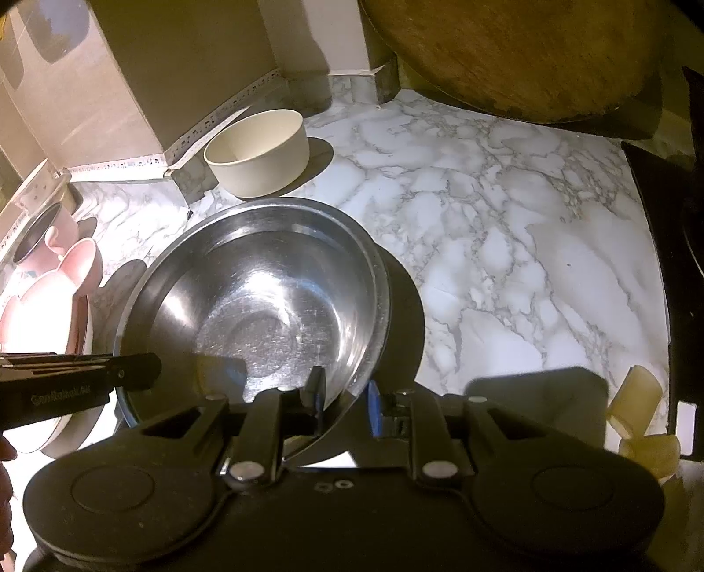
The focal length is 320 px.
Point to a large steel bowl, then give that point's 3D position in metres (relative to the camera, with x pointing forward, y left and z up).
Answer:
(263, 299), at (0.218, 0.055, 0.000)

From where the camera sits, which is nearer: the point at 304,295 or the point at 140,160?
the point at 304,295

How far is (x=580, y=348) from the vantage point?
0.18 meters

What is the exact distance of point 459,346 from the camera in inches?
8.01

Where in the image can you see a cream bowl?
[260,154]

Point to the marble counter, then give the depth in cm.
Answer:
(505, 229), 24.8 cm

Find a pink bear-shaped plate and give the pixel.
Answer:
(44, 308)

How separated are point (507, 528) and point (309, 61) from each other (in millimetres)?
516

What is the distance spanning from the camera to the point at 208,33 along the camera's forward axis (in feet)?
0.89

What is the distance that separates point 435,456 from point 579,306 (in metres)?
0.21

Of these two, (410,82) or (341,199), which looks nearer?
(341,199)

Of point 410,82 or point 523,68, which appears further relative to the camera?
point 410,82

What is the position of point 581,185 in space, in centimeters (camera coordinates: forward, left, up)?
(26.3, -24.8, 11.9)

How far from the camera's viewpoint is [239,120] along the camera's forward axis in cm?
35.9

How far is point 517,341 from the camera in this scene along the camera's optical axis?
0.644 ft

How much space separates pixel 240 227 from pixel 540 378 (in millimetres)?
225

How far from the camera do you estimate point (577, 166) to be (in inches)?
11.01

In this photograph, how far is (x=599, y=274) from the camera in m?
0.21

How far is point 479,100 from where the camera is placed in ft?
1.12

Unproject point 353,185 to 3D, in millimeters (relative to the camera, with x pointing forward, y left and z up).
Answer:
(310, -9, 112)

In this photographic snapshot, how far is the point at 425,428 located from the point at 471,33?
408mm
